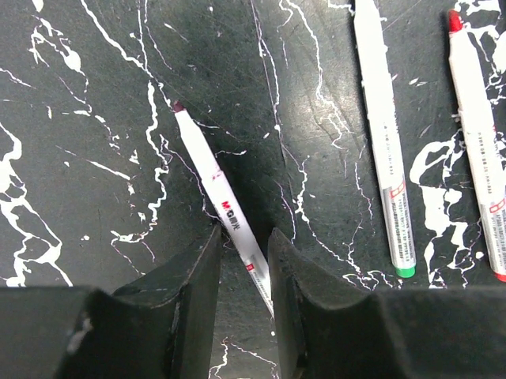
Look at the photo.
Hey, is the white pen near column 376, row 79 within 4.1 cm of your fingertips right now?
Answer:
No
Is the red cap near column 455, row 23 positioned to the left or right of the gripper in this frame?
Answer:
It's right for the red cap near column 455, row 23.
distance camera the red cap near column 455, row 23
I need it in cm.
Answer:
The camera is 10 cm from the red cap near column 455, row 23.
